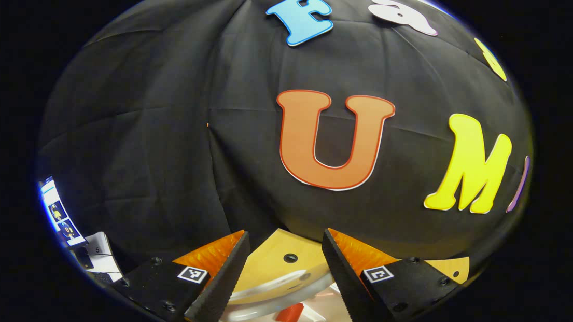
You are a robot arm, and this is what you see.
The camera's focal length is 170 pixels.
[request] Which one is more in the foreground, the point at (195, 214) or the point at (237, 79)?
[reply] the point at (237, 79)
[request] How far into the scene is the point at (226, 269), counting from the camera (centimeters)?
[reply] 7.7 cm
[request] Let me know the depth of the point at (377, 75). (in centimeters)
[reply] 31.9 cm
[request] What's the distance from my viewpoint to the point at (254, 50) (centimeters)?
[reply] 43.3 cm
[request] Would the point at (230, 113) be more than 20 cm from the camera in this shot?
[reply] yep
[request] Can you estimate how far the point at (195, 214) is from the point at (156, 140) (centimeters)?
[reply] 36.4 cm
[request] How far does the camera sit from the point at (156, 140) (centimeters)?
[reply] 42.7 cm
